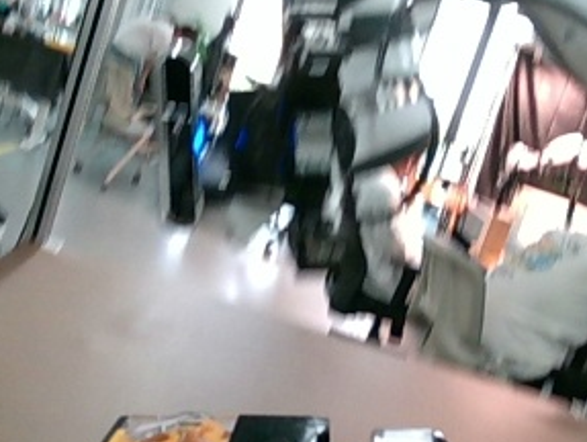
> How much larger is the depth of the spot at pixel (477,428) than that of the spot at pixel (60,410) in m? Roughly is fine.
0.40 m
> Looking at this photo, what's the depth of the spot at pixel (181,379) in m? Roughly is fine.
1.19 m
> Give the depth of the spot at pixel (403,164) relative to the camera. Report lengths in m. Roughly is fine.
0.47 m
> Which has more distance from the camera: the spot at pixel (352,440) or the spot at pixel (168,287)?
the spot at pixel (168,287)
> How far off is the spot at pixel (70,393) from whoever took this picture in m? Roughly is fine.
1.03 m
> How far are the spot at pixel (352,440) and the spot at pixel (60,410) from each other in m? Roughly is fine.
0.43 m
